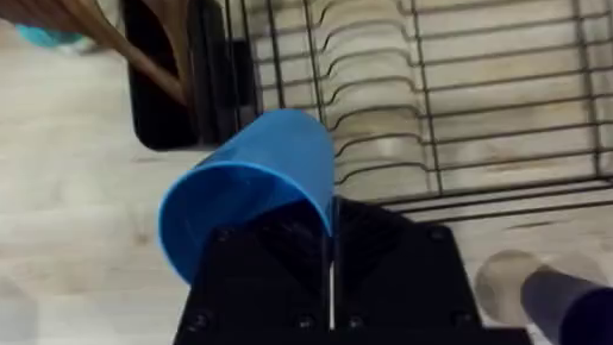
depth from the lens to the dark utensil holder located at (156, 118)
362 mm
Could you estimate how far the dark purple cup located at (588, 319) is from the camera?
400 mm
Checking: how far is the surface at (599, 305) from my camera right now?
386 mm
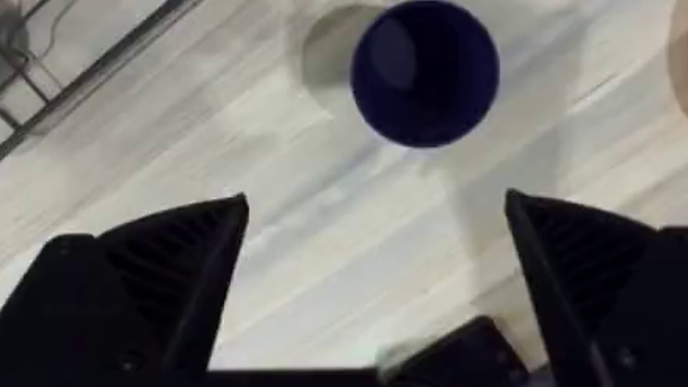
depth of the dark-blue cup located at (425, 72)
383 mm
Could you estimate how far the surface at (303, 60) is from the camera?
386 mm
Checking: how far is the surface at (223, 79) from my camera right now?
391 mm
